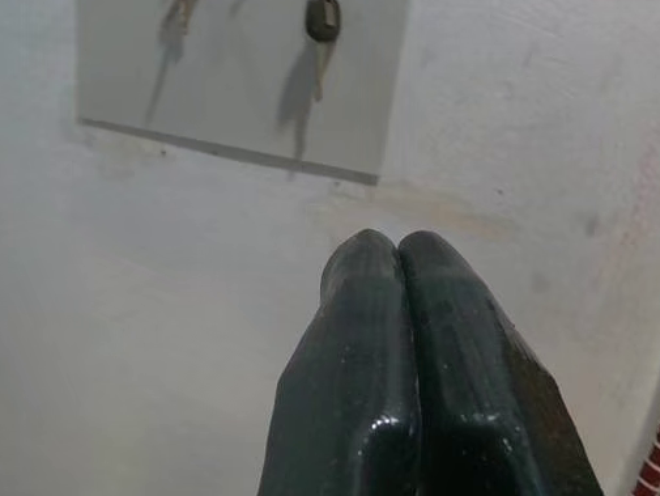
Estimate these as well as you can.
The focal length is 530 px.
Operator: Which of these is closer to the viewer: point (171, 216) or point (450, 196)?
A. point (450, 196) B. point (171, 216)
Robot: A. point (450, 196)
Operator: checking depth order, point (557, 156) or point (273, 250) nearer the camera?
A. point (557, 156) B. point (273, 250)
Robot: A. point (557, 156)
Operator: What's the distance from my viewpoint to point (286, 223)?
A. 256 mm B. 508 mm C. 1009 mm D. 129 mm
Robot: B. 508 mm
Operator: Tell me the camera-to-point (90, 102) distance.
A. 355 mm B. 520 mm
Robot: B. 520 mm
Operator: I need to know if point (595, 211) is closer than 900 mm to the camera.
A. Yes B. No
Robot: A. Yes
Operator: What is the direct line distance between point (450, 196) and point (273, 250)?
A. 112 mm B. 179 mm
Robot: B. 179 mm
